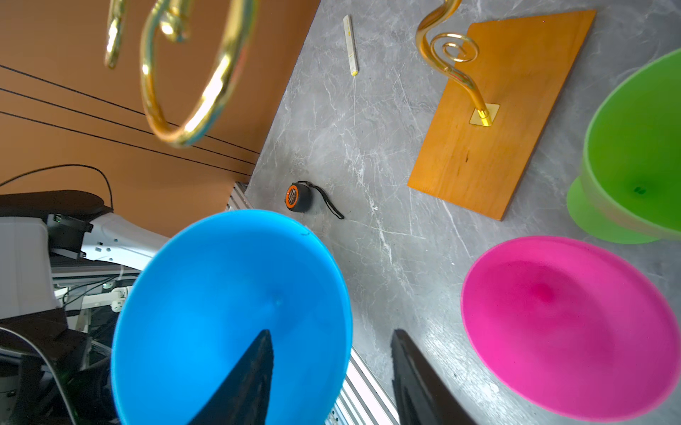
camera range to the spot at pixel x=481, y=406: 0.271 meters
the spot at pixel x=412, y=272 depth (from camera): 0.341 meters
distance from camera to the spot at pixel x=359, y=165: 0.428 meters
depth reading for the spot at pixel x=88, y=397: 0.213 meters
more remote of the spot at pixel x=414, y=407 and the spot at pixel x=455, y=236: The spot at pixel x=455, y=236
depth reading for the spot at pixel x=320, y=84: 0.525 meters
line length the spot at pixel x=359, y=165 to the spot at pixel x=320, y=84: 0.220 meters
point-to-point distance the spot at pixel x=414, y=407–the spot at pixel x=88, y=397: 0.301 meters
